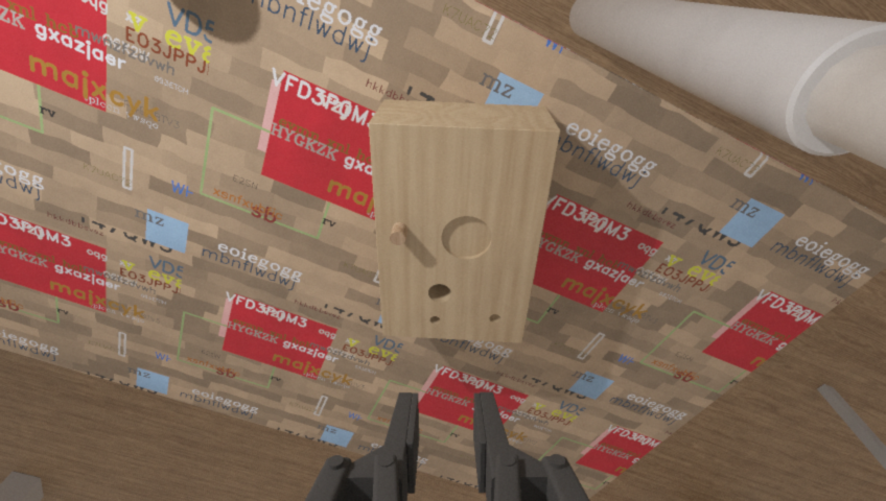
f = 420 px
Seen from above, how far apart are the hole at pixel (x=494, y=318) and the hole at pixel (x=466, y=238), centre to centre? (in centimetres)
8
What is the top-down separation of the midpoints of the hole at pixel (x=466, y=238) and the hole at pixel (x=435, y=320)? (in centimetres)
9
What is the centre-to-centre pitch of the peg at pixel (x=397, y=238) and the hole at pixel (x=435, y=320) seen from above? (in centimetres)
10
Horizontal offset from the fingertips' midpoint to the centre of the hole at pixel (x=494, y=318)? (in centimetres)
11
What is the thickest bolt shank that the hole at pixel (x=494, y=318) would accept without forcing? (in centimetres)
1
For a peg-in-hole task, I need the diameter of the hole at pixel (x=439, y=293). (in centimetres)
2
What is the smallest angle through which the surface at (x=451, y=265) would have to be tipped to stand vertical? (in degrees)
90
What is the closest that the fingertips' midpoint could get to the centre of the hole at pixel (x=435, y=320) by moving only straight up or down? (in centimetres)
11
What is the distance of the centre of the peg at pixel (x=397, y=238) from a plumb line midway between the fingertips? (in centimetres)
4
